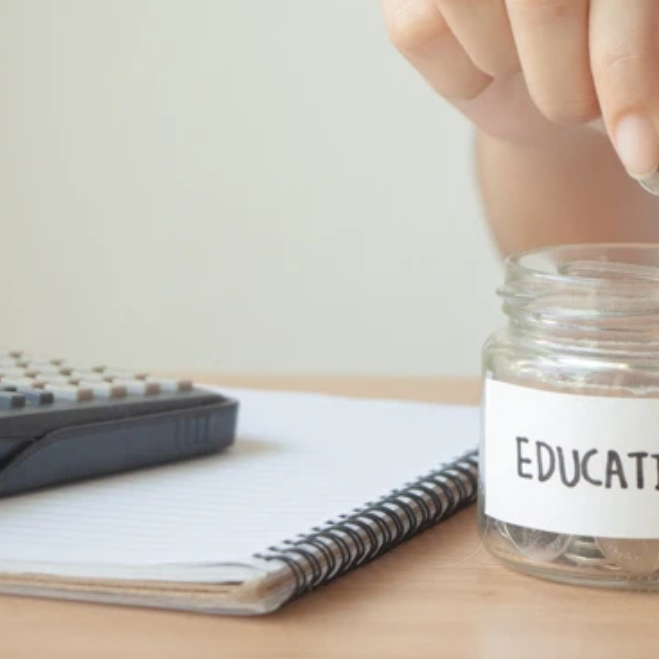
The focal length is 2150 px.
the glass jar near (640, 419) z-depth = 20 in.
the point at (435, 27) distance from lens = 23 in.
camera range to the point at (65, 428) = 23 in.
line length the point at (435, 27) to the point at (539, 410) = 5 in.
the point at (539, 410) camera distance = 20 in.
distance from camera to the point at (586, 440) = 20 in.
distance the point at (586, 440) to the point at (65, 428) = 6 in.
